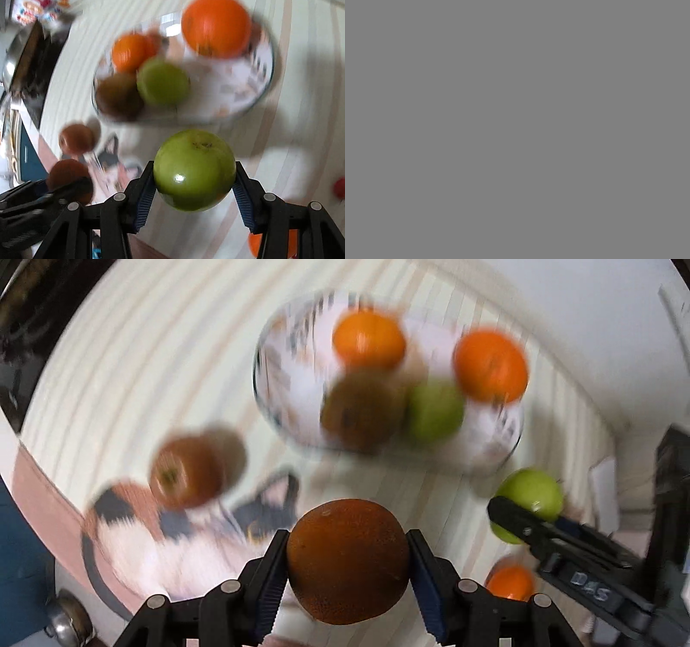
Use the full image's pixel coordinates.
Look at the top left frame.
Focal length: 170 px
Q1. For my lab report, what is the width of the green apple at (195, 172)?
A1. 2.0 inches

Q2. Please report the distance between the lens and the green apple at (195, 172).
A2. 3.3 inches

